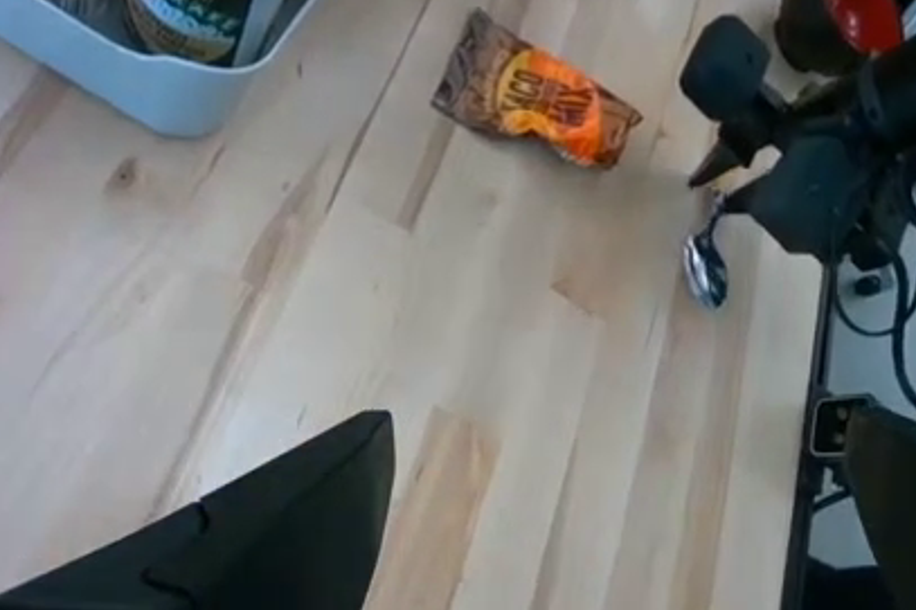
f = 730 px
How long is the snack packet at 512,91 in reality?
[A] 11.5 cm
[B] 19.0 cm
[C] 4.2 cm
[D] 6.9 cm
A
